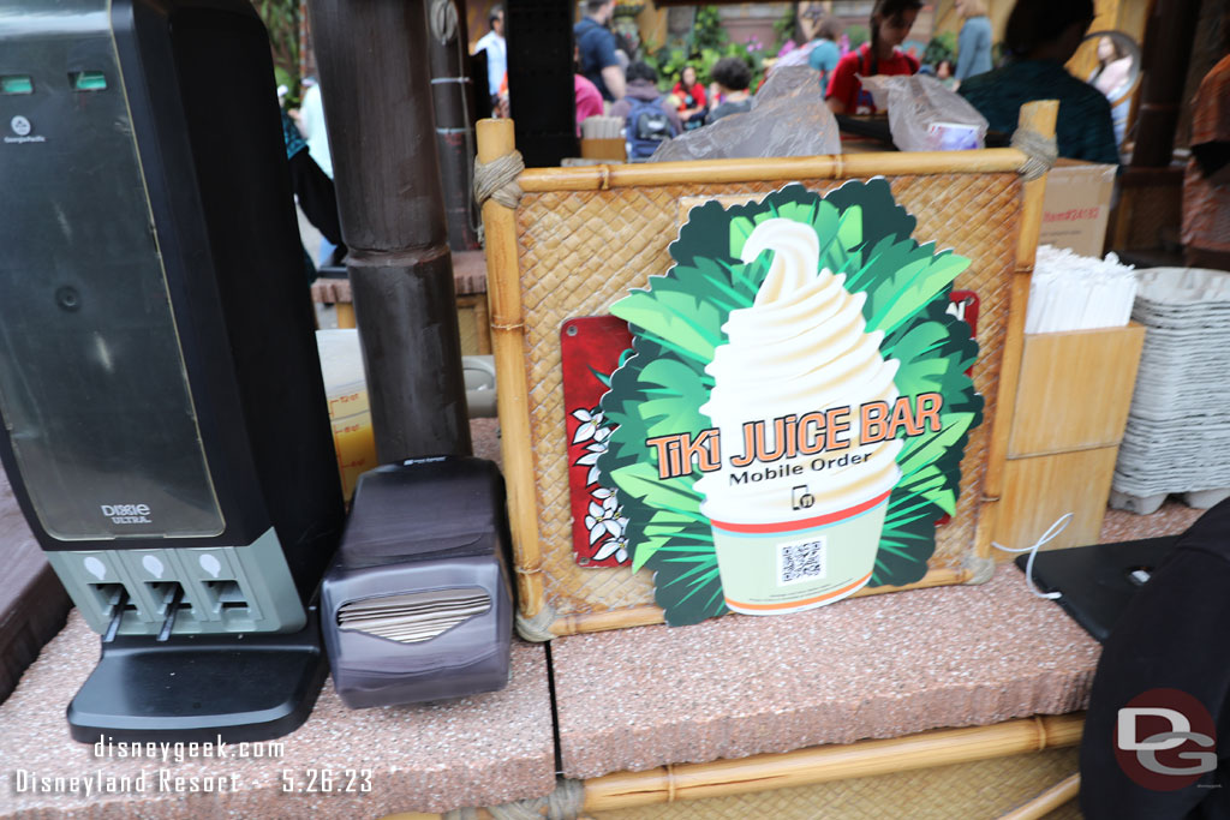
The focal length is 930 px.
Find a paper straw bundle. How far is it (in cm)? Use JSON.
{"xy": [1078, 292], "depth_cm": 117.5}
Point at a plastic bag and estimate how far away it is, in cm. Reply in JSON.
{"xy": [765, 125], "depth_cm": 114.3}
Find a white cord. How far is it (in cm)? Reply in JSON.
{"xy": [1034, 552], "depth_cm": 124.7}
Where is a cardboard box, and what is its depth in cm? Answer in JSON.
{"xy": [1078, 207], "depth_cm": 138.9}
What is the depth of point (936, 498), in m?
1.164
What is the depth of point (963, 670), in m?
1.085
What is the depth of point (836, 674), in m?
1.082
